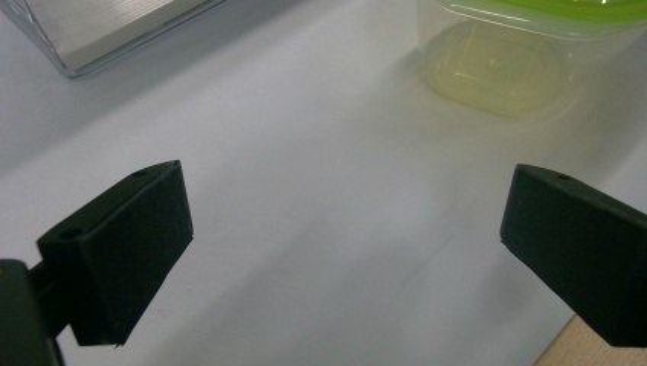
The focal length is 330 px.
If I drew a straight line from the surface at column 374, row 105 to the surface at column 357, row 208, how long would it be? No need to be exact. 58mm
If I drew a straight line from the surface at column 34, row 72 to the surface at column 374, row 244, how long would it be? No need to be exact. 228mm
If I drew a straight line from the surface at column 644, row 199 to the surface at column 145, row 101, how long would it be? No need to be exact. 237mm
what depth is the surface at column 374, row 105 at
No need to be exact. 167mm
